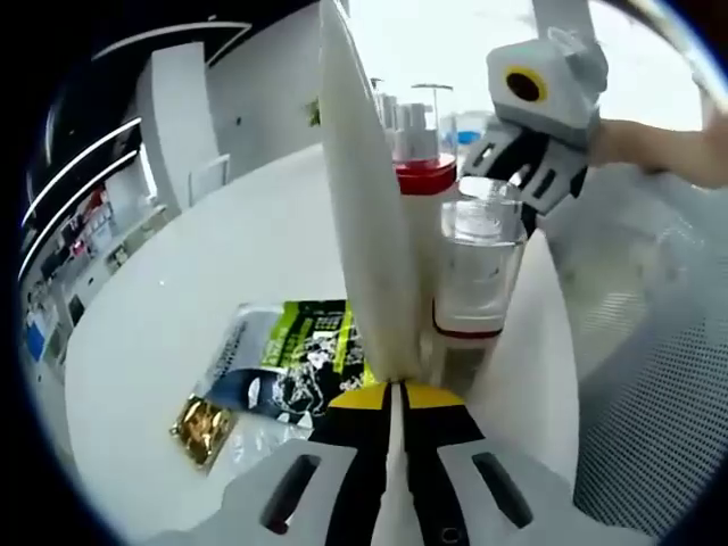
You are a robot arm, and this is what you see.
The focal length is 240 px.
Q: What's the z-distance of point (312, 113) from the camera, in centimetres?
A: 79.7
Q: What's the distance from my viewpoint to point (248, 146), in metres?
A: 2.266
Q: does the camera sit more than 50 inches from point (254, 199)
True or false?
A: False
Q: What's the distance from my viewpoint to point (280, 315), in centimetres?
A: 21.5
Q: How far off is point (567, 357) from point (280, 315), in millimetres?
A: 257
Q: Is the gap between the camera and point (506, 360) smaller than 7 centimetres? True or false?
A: False
